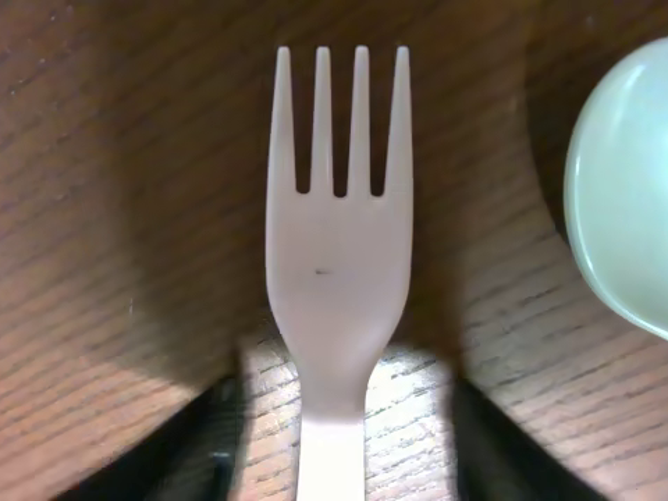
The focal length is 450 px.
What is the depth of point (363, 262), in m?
0.082
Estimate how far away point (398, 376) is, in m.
0.095
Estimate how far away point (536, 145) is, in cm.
7.6
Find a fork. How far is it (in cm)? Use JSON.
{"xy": [338, 238], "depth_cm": 8.1}
